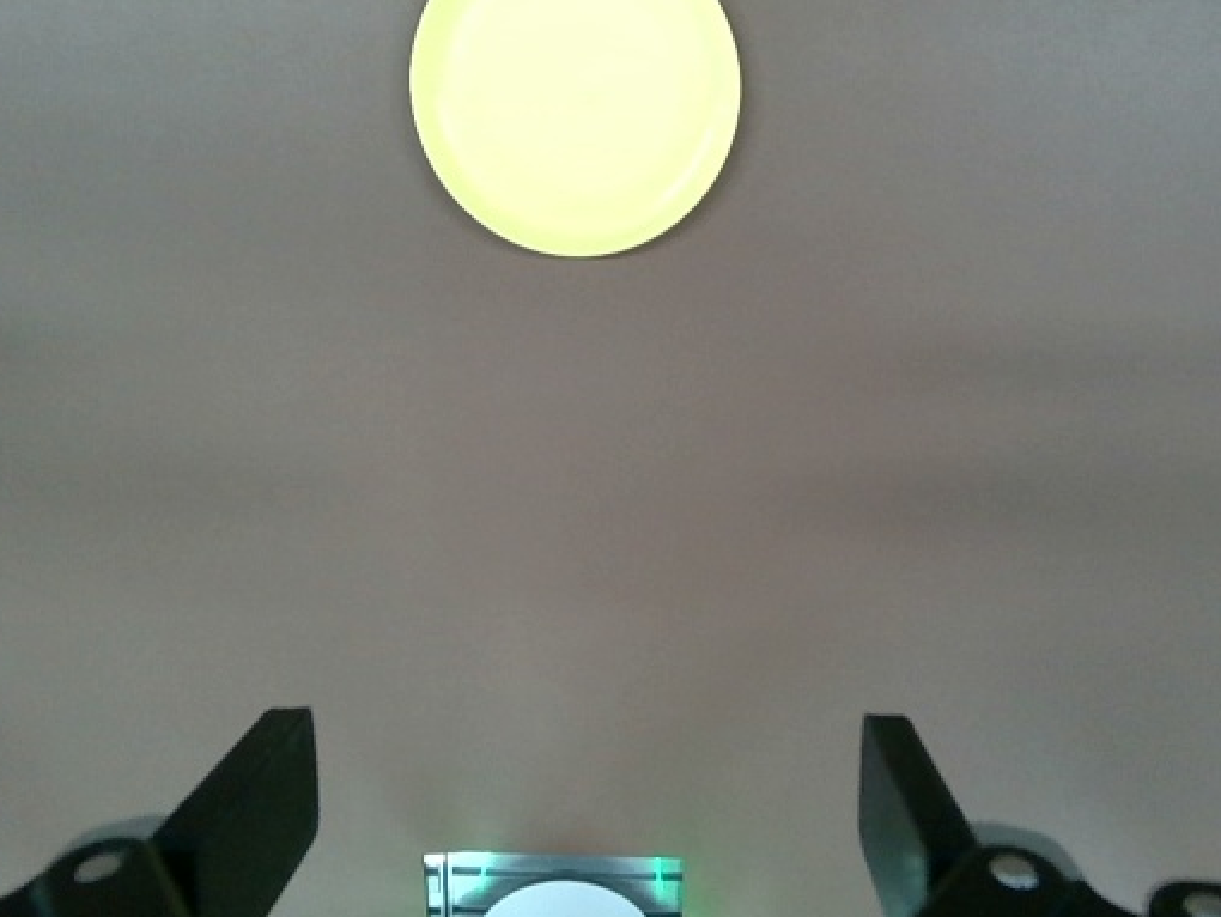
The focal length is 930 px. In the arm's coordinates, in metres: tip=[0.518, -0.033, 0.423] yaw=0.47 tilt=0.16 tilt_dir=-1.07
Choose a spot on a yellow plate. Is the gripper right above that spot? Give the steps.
Yellow plate: pixel (575, 56)
Going straight down, the gripper lands at: (631, 311)
Offset right in the picture: about -0.030 m
Offset up in the picture: about 0.149 m
Picture right, in the arm's axes = (cos(yaw), sin(yaw)) = (cos(0.47), sin(0.47)) = (0.892, 0.453)
Picture up, in the arm's axes = (-sin(yaw), cos(yaw)) = (-0.453, 0.892)
Move = offset right * picture right + offset up * picture up = -0.030 * (0.892, 0.453) + 0.149 * (-0.453, 0.892) = (-0.094, 0.119) m
New position = tip + move = (0.518, -0.033) + (-0.094, 0.119) = (0.424, 0.086) m
Distance to move = sqrt((-0.094)^2 + 0.119^2) = 0.152 m
Lined up (within 0.02 m)? 0.152 >= 0.02, so no
